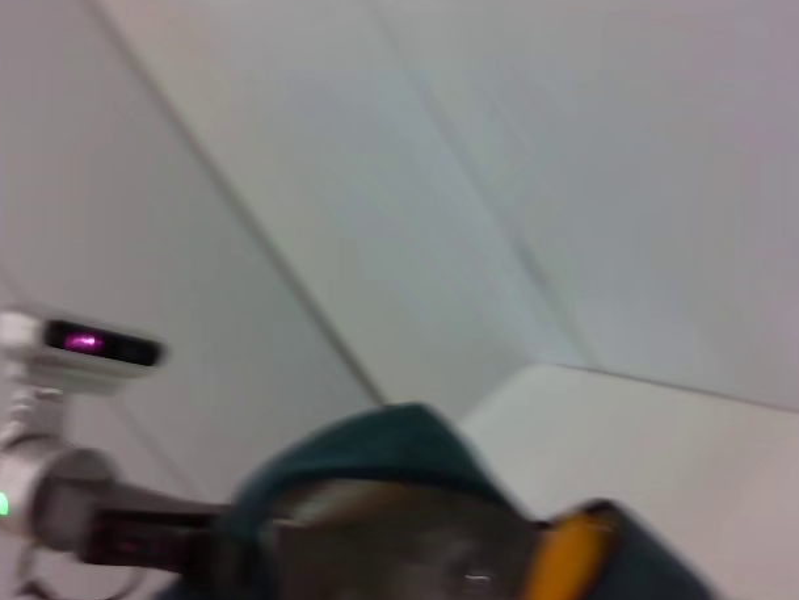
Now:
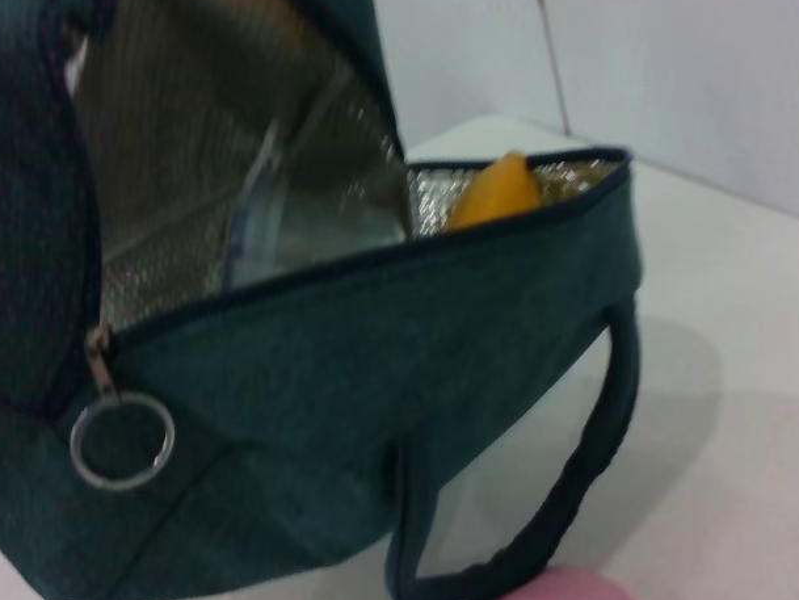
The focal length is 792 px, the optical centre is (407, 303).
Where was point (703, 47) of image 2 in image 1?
[660, 299]
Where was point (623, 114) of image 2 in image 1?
[625, 350]
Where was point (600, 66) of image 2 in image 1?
[593, 319]
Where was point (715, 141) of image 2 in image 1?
[700, 360]
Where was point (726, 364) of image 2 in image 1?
[758, 555]
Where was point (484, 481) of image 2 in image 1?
out of view
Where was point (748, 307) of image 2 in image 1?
[765, 499]
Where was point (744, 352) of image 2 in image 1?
[770, 541]
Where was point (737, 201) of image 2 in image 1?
[738, 401]
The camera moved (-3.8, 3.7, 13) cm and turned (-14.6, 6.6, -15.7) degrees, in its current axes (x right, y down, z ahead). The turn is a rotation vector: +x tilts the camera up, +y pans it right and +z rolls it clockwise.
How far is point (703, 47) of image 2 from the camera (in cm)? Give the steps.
Match in image 1: (660, 299)
Lens distortion: small
With the camera's turn undone = (660, 299) rotated by (14.6, -6.6, 15.7) degrees = (587, 155)
Disparity in x = 587 - 703 = -116 px
Pixels from centre = 587 - 407 = 180 px
Depth = (focal length × move right - pixels from centre × move ahead) / disparity = (792 × (-3.8) - 180 × 13) / (-116) = (-3009.6 - 2340) / (-116) = -5349.6 / (-116) = 46.1 cm
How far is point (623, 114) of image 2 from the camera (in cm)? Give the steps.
Match in image 1: (625, 350)
Lens distortion: small
With the camera's turn undone = (625, 350) rotated by (14.6, -6.6, 15.7) degrees = (539, 194)
Disparity in x = 539 - 623 = -84 px
Pixels from centre = 539 - 407 = 132 px
Depth = (focal length × move right - pixels from centre × move ahead) / disparity = (792 × (-3.8) - 132 × 13) / (-84) = (-3009.6 - 1716) / (-84) = -4725.6 / (-84) = 56.3 cm
